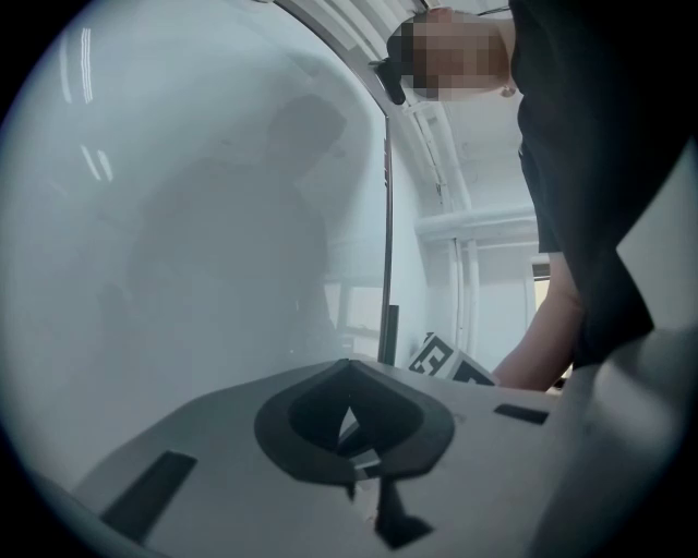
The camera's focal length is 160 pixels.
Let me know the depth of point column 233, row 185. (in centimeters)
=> 10.2
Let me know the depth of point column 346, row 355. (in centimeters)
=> 19.2
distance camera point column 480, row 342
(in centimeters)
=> 136.5
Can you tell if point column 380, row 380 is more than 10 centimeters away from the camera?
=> Nope.
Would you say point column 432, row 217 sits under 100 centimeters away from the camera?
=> Nope.
